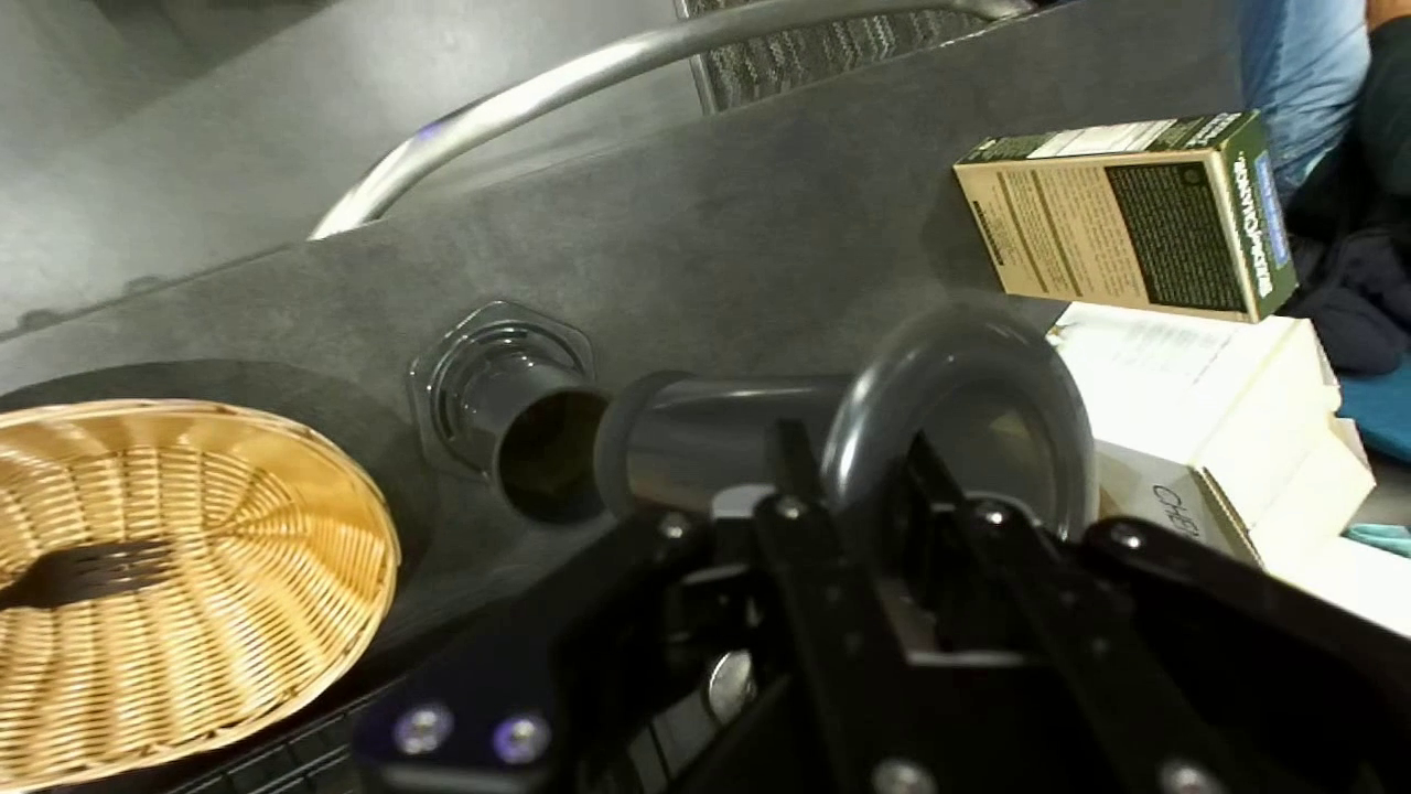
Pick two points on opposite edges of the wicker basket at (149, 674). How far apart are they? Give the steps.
Actual size ≈ 15.4 cm
Edges: (200, 403), (200, 751)
Apparent size = 751 - 403 = 348 px
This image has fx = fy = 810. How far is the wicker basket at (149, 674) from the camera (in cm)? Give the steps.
Depth = focal length · actual size / apparent size = 810 · 15.4 / 348 = 35.8 cm
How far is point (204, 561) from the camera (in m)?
0.378
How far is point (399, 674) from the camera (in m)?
0.423
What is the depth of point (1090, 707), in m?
0.078
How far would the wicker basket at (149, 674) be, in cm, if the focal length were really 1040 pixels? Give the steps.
Depth = focal length · actual size / apparent size = 1040 · 15.4 / 348 = 46.0 cm
